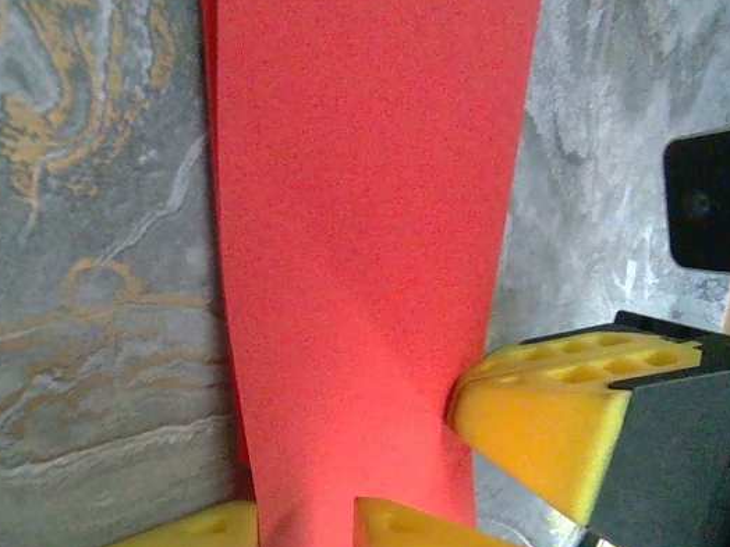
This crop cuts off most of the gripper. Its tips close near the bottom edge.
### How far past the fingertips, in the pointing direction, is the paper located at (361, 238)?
Approximately 29 mm.

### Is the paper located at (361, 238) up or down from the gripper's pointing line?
Up.

